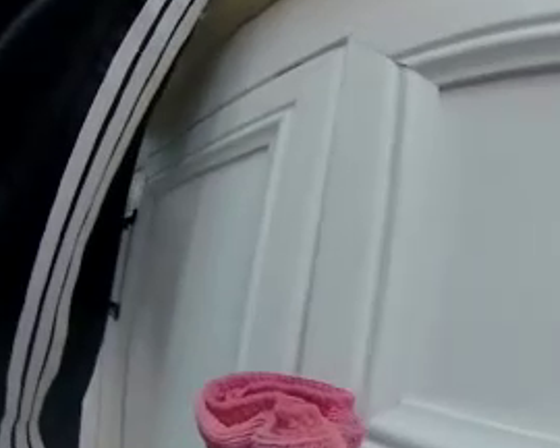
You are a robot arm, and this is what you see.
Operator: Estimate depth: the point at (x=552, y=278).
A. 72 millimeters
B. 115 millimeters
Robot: A. 72 millimeters
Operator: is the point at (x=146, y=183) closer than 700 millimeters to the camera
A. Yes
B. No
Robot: A. Yes
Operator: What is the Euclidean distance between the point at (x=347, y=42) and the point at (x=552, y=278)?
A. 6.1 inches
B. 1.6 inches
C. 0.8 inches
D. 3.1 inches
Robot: A. 6.1 inches
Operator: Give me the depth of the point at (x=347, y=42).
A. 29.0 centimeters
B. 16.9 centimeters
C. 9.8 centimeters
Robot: B. 16.9 centimeters
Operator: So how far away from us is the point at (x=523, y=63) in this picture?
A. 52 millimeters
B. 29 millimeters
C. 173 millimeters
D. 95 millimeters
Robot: D. 95 millimeters
